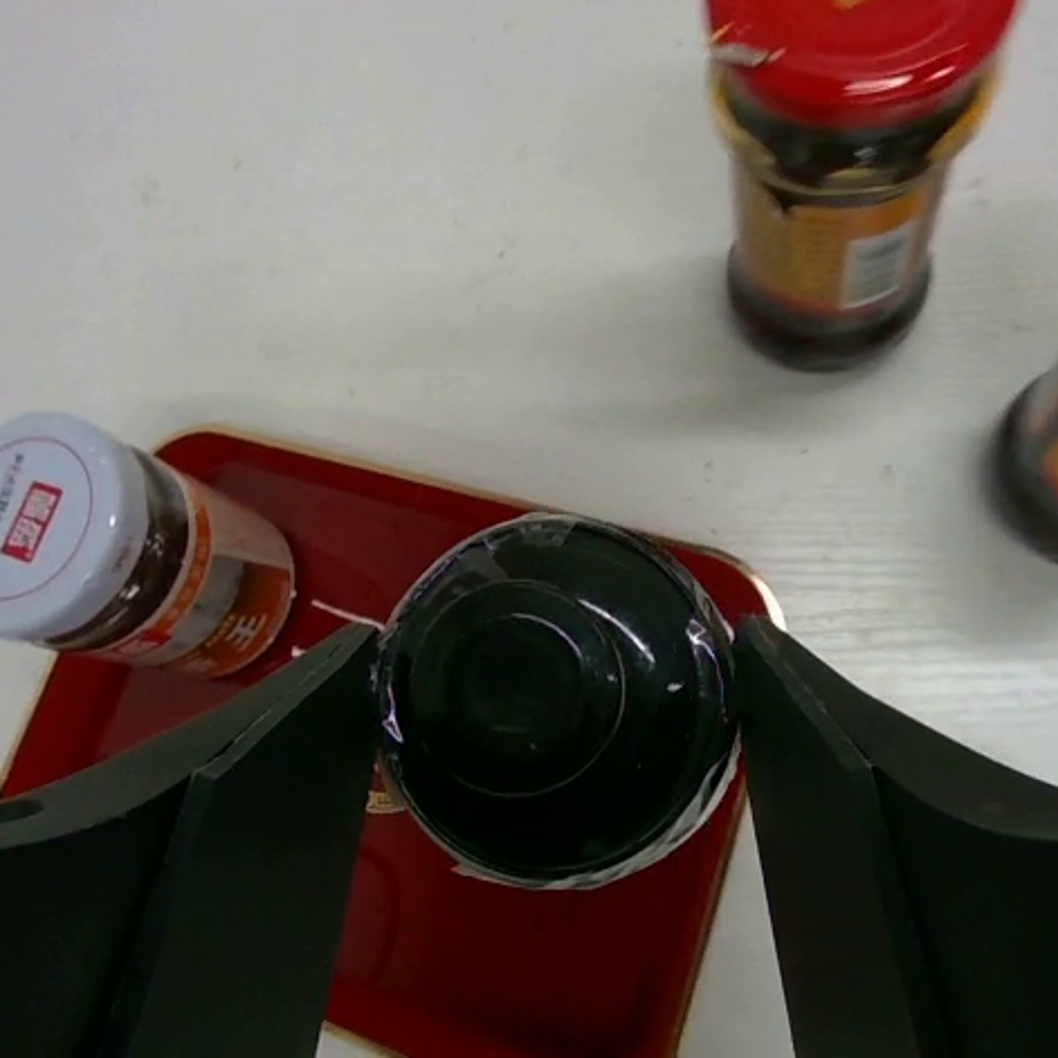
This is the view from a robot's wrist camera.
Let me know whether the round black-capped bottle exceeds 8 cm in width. nope
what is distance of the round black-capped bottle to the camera 12.0 cm
